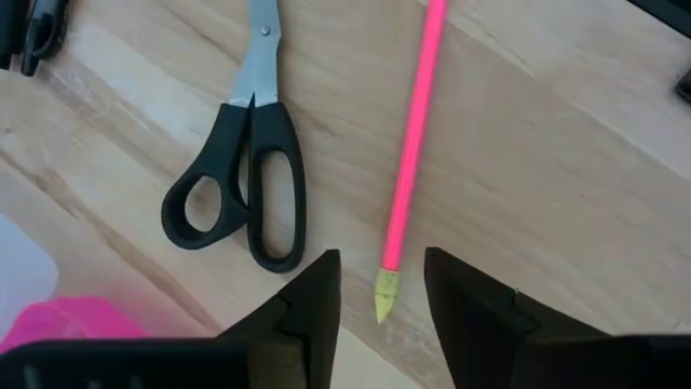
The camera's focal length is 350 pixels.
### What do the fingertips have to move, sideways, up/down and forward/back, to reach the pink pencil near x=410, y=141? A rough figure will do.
right 2 cm, up 3 cm, forward 5 cm

